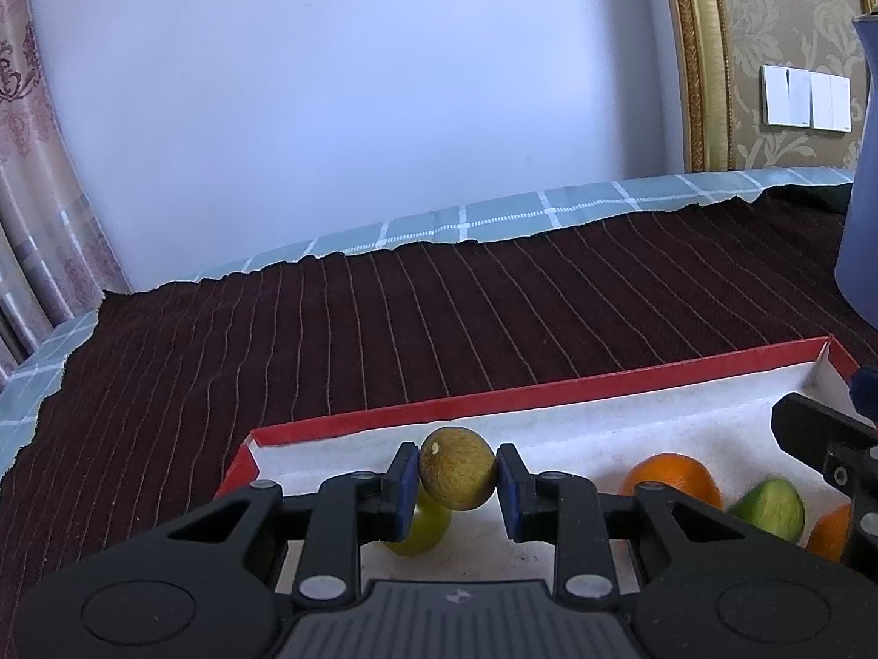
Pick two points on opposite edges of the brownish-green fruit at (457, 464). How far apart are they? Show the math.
Physical span ≈ 2.7 cm
Opposite edges: (457, 426), (457, 510)
Span in the image = 510 - 426 = 84 px
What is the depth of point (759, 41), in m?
0.405
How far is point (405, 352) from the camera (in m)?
0.297
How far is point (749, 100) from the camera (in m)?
0.463
